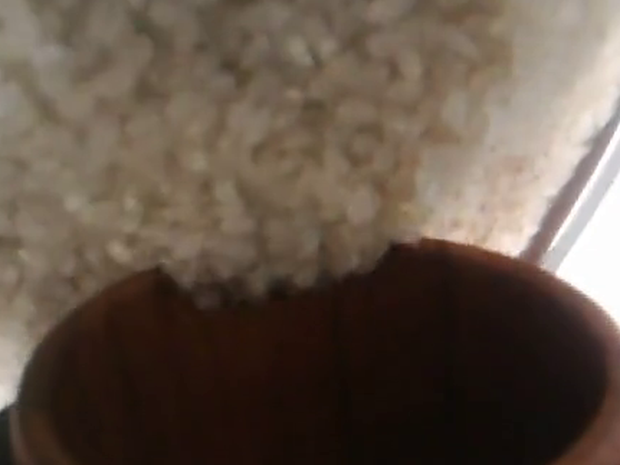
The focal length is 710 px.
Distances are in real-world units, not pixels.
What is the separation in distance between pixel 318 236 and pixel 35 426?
0.05 metres

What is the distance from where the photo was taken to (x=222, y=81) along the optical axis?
3.64 inches

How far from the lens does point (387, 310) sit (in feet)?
0.38

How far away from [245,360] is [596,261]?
173mm

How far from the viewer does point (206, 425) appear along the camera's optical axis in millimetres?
112

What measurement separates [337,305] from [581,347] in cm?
3.8

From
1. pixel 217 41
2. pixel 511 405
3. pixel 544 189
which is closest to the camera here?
pixel 217 41

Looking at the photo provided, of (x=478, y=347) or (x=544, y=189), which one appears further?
(x=544, y=189)

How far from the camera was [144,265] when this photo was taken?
0.344ft

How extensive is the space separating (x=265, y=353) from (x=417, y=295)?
26mm

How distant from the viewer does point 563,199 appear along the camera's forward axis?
13.9cm

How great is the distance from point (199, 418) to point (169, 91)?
0.167ft

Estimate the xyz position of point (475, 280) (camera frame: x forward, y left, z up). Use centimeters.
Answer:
(10.9, -2.6, -0.7)

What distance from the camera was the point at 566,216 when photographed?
0.467ft

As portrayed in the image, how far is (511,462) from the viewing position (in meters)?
0.11

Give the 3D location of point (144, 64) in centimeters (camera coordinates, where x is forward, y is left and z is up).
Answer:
(8.9, 2.0, 2.1)

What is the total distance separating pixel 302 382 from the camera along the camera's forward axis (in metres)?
0.12

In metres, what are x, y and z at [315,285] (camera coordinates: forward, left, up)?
(0.113, -0.001, -0.009)

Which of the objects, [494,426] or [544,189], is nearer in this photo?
[494,426]

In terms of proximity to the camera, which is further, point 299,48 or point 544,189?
point 544,189

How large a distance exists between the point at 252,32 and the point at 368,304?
0.05 m

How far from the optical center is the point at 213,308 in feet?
0.36

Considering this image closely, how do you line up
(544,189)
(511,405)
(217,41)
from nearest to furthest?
(217,41), (511,405), (544,189)
